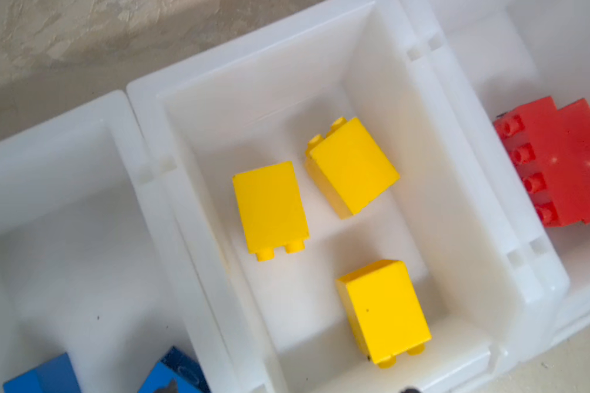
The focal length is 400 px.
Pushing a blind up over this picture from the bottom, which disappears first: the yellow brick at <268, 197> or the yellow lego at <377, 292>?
the yellow lego
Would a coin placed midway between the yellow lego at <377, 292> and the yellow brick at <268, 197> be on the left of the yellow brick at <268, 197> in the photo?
no
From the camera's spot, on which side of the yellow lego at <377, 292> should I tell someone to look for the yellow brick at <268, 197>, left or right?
left
